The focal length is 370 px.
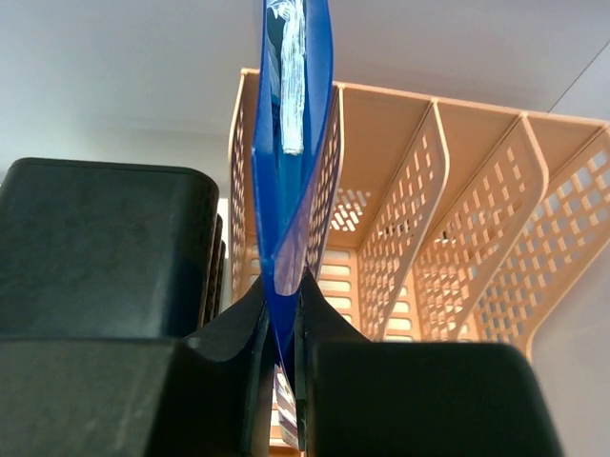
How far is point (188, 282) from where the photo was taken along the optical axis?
30.4 centimetres

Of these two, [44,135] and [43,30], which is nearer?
[43,30]

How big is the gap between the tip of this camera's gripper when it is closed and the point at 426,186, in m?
0.205

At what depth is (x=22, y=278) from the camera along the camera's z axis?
0.922ft

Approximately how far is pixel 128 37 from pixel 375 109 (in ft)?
0.828

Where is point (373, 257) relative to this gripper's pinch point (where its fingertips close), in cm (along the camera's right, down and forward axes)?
(8.9, 1.2, 30.7)

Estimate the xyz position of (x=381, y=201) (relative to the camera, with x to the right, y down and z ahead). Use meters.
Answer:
(0.088, -0.038, 0.429)

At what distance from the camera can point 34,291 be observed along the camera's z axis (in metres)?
0.277

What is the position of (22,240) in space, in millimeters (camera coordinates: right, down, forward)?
(-227, 5, 296)

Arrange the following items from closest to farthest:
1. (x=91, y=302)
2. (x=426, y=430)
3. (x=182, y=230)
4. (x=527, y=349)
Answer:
(x=426, y=430) < (x=91, y=302) < (x=182, y=230) < (x=527, y=349)

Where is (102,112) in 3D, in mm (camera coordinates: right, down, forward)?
(-241, -144, 439)

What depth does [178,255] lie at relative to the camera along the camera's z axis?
30.8 centimetres

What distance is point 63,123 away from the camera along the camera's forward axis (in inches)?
17.85

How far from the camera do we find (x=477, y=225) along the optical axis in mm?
376

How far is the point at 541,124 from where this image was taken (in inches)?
12.76

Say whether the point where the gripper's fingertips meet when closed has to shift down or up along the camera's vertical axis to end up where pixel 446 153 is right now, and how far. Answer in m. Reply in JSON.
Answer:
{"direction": "up", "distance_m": 0.078}

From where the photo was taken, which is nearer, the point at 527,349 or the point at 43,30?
the point at 43,30

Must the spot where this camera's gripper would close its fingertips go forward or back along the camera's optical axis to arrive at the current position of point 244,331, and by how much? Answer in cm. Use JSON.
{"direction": "back", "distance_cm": 6.6}

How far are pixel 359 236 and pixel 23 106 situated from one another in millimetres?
436

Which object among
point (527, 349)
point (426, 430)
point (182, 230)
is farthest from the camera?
point (527, 349)

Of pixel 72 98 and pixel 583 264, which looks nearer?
pixel 583 264

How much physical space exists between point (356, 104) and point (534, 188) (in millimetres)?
160

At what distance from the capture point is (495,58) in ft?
1.261

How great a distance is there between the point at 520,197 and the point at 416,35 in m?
0.187

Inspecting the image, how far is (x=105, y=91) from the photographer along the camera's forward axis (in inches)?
16.34

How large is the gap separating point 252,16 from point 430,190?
23.0 cm

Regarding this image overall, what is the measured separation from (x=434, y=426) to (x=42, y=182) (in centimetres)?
38.6
